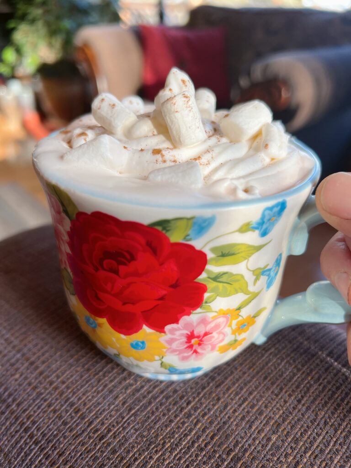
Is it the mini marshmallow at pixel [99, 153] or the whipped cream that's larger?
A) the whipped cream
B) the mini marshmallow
A)
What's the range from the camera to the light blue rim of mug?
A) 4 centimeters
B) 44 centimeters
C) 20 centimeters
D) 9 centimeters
C)
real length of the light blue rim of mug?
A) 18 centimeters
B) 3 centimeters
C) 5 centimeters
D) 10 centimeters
D)
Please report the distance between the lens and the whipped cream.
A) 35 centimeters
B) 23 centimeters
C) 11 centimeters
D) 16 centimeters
B)
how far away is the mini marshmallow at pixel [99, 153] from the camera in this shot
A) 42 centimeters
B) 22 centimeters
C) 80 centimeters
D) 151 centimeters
B)
